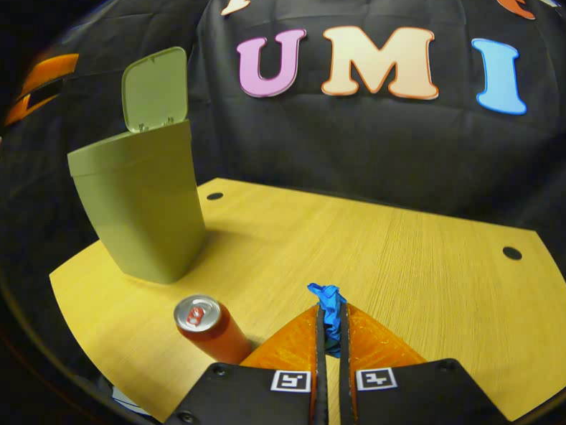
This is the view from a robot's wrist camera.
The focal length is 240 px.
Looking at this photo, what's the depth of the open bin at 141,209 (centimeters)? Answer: Maybe 29.4 centimeters.
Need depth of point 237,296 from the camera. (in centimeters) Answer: 34.9 centimeters or so.
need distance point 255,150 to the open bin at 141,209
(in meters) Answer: approx 0.703 meters
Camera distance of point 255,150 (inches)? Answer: Its depth is about 36.7 inches.
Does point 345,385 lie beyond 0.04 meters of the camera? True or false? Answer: True
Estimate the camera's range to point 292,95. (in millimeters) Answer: About 744 millimeters.
